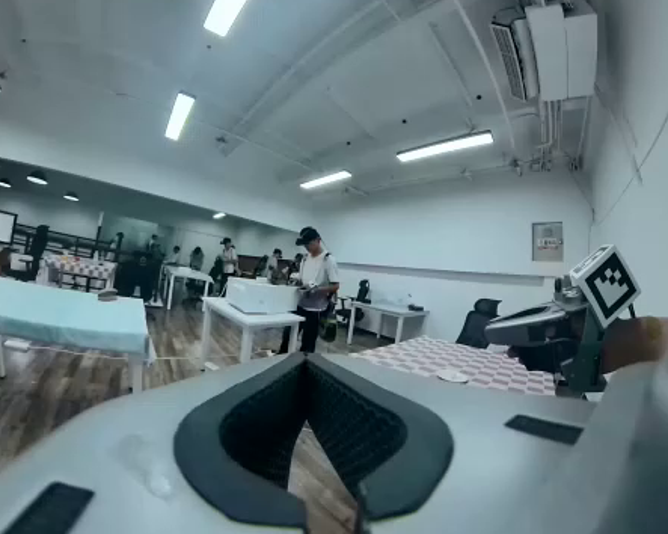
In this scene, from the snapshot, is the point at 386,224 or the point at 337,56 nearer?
the point at 337,56

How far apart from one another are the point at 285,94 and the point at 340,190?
2.952 metres

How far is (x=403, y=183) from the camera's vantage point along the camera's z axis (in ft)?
13.595

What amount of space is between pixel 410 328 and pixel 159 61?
5745mm

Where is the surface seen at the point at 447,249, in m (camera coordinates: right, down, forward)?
(1.938, -0.271, 3.770)

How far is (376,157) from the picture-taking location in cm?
367.3

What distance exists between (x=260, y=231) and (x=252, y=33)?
468.5cm

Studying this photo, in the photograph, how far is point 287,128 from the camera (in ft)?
10.928

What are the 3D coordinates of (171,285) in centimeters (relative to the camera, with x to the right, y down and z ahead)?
(-294.8, 40.3, 354.8)

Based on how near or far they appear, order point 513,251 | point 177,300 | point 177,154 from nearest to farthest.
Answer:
point 513,251
point 177,154
point 177,300

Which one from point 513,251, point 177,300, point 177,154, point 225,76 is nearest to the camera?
point 225,76

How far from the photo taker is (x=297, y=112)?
290.2 cm

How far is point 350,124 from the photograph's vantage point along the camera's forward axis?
308.8 cm

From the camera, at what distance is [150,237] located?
4.068 metres

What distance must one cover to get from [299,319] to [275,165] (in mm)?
3959

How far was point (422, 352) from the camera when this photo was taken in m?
1.464

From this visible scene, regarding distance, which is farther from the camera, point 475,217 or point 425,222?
point 425,222

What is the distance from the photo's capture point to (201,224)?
4.885 meters

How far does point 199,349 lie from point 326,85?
3669mm

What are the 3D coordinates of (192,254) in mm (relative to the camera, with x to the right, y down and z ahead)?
(-3366, -259, 4800)

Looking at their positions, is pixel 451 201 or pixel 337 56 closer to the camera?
pixel 337 56

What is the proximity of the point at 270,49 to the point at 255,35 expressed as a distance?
0.771 feet

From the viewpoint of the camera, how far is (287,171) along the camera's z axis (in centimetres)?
491.5
